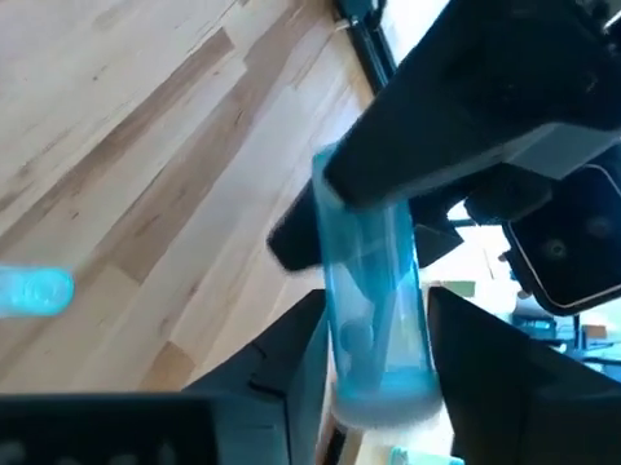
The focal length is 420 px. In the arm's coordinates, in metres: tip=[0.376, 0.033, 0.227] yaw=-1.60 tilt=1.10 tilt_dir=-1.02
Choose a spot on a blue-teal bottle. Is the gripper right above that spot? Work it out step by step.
Blue-teal bottle: pixel (7, 291)
Going straight down, the gripper lands at: (52, 298)
Gap right in the picture ~ -0.014 m
Gap up in the picture ~ 0.004 m
Picture right, in the arm's axes = (cos(yaw), sin(yaw)) = (cos(-1.60), sin(-1.60)) = (-0.029, -1.000)
Picture up, in the arm's axes = (-sin(yaw), cos(yaw)) = (1.000, -0.029)
Move = gap right * picture right + gap up * picture up = -0.014 * (-0.029, -1.000) + 0.004 * (1.000, -0.029) = (0.004, 0.014) m
New position = tip + move = (0.376, 0.033) + (0.004, 0.014) = (0.380, 0.047) m
Distance to move = sqrt(0.004**2 + 0.014**2) = 0.015 m
Lined up (within 0.02 m)? 0.015 < 0.02, so yes
